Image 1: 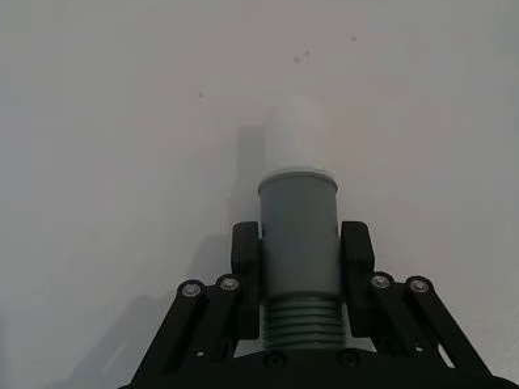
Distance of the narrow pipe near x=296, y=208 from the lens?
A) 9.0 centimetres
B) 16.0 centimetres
B)
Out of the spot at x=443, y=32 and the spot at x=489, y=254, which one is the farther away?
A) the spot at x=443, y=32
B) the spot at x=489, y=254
A)
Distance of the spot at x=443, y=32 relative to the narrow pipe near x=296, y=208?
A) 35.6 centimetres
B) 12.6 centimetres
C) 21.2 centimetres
B)
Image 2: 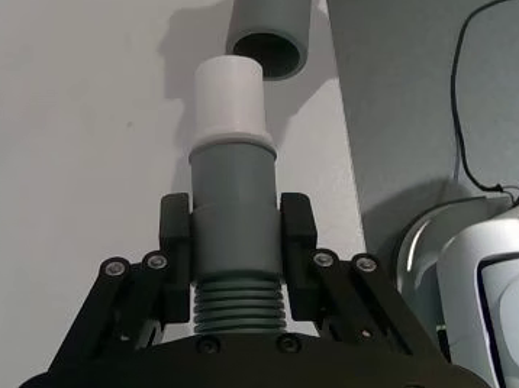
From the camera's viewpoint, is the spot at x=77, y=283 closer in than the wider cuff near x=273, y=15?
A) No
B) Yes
A)
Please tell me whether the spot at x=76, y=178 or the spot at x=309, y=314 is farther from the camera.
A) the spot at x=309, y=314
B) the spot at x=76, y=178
B)
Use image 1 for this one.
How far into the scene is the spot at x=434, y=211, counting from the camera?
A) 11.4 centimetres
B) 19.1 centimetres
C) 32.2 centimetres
B)
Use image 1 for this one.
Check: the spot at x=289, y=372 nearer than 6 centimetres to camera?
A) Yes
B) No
B)
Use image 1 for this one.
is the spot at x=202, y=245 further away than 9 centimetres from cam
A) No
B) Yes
B)
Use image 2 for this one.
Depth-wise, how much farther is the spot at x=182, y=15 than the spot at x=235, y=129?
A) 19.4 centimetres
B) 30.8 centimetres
A)
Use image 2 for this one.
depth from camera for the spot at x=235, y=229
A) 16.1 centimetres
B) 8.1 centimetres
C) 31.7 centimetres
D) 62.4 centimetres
A)
